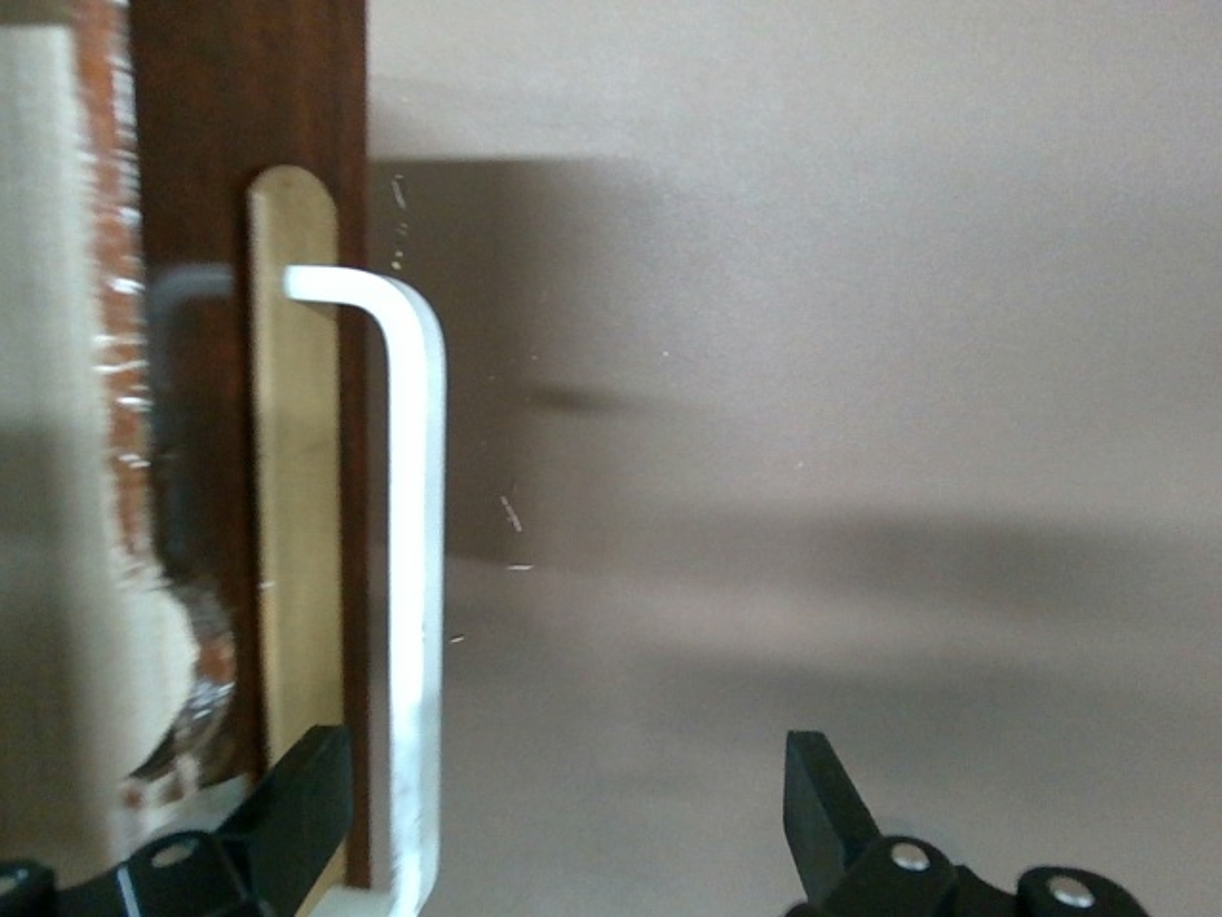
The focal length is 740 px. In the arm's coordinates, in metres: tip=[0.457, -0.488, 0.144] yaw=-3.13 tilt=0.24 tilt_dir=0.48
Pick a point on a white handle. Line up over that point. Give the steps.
White handle: at (409, 325)
Where the gripper would land: (668, 545)
Error right in the picture ≈ -0.030 m
Error up in the picture ≈ 0.093 m
Picture right, in the arm's axes = (cos(yaw), sin(yaw)) = (cos(-3.13), sin(-3.13)) = (-1.000, -0.012)
Picture up, in the arm's axes = (-sin(yaw), cos(yaw)) = (0.012, -1.000)
Move = error right × picture right + error up × picture up = -0.030 × (-1.000, -0.012) + 0.093 × (0.012, -1.000) = (0.031, -0.093) m
Goal = tip + move = (0.457, -0.488) + (0.031, -0.093) = (0.488, -0.581) m
Distance to move = √(0.031² + (-0.093)²) = 0.098 m
Lined up to begin with (within 0.02 m)? 0.098 ≥ 0.02, so no
